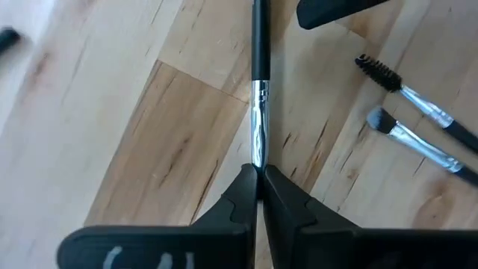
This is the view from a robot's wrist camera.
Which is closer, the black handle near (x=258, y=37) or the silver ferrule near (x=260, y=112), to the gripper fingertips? Closer one's the silver ferrule.
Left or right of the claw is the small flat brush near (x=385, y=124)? I'd say right.
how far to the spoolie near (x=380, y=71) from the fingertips That's about 2.6 inches.
